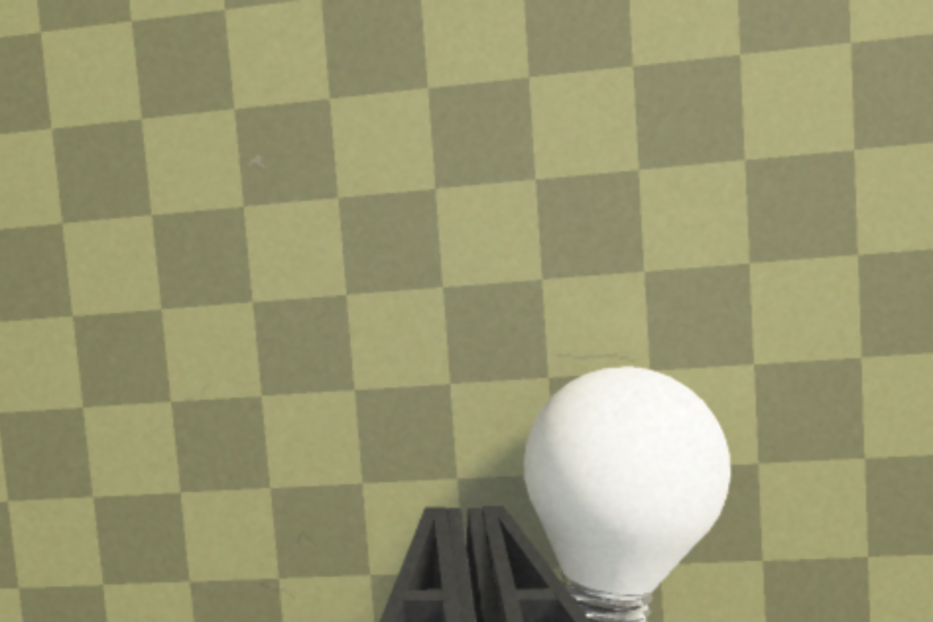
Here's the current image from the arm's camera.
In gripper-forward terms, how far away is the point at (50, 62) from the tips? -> 4.6 cm
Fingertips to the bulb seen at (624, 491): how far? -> 2.4 cm
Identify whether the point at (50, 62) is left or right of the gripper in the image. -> left
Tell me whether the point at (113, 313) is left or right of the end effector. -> left
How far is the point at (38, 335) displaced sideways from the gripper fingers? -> left 6.3 cm
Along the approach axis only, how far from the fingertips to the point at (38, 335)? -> 3.3 cm
